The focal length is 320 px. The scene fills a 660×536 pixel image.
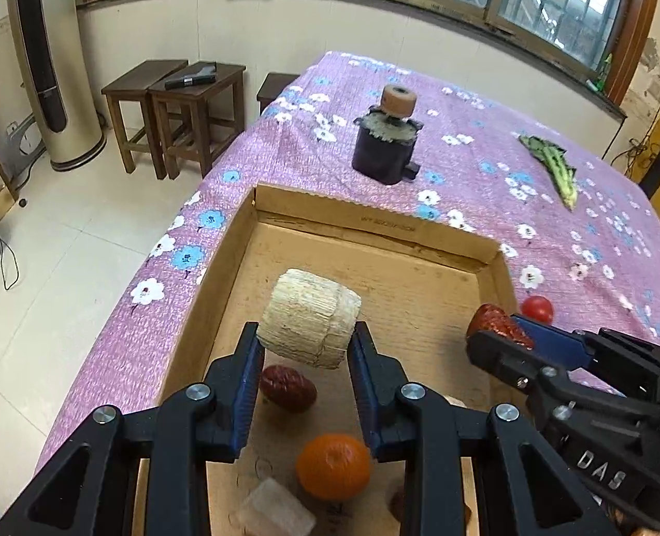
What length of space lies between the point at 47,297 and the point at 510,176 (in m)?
1.44

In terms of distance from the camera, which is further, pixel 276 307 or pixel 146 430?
pixel 276 307

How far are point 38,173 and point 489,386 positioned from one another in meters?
2.14

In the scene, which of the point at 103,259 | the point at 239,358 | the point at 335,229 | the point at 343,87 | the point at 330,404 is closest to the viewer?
the point at 239,358

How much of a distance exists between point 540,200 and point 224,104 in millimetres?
1375

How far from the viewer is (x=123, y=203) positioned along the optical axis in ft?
3.92

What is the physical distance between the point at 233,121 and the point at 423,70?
0.89 metres

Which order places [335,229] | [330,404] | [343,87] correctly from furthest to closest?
[343,87]
[335,229]
[330,404]

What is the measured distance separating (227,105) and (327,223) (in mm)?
1354

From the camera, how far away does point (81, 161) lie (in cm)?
128.2

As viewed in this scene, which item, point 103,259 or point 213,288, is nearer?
point 213,288

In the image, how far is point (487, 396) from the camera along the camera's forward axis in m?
0.20

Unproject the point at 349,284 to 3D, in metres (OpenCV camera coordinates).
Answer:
(0.014, 0.012, 0.225)

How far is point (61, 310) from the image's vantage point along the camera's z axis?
0.86 m

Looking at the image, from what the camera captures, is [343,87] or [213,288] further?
[343,87]

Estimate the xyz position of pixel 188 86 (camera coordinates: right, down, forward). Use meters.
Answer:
(-0.523, -0.682, 0.976)

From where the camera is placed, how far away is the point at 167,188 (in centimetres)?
128.8

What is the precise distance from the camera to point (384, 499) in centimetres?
14.4

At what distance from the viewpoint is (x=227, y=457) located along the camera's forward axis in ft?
0.22

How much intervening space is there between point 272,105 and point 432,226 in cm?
25.6

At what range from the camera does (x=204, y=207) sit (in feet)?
0.81

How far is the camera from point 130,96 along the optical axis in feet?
3.12

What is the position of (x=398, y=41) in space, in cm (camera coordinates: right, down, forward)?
(28.2, -85.4, 97.8)
